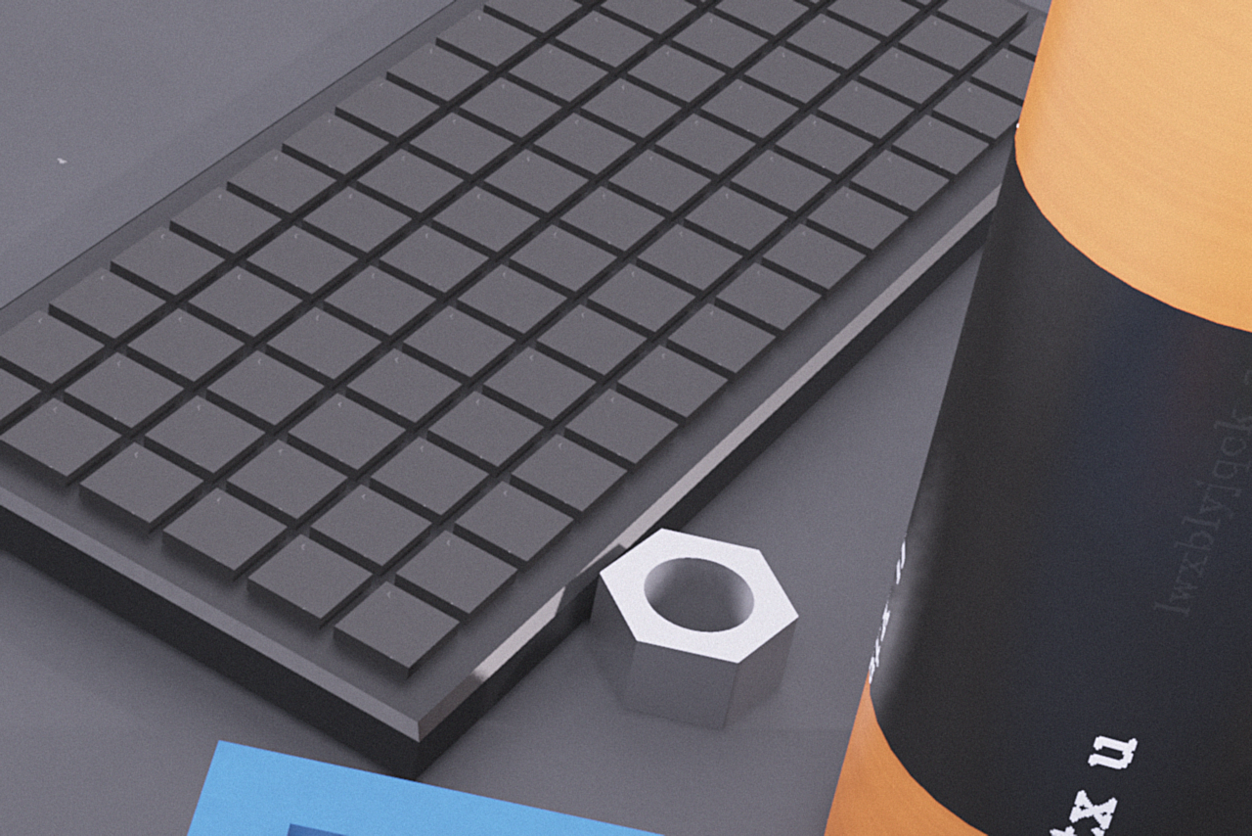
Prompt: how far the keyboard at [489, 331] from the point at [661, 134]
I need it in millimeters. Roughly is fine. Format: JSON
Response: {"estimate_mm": 89}

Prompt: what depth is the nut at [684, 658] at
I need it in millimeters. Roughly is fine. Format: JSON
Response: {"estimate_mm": 647}

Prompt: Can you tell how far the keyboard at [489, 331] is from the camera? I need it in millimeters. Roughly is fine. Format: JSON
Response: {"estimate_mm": 711}

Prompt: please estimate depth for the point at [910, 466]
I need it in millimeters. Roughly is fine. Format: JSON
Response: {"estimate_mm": 726}

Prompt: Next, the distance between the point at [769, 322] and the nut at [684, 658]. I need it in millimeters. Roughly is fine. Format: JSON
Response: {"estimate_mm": 103}

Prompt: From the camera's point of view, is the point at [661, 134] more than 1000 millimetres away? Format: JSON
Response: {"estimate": false}

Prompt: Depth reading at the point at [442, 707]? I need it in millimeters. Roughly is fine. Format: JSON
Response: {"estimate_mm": 630}

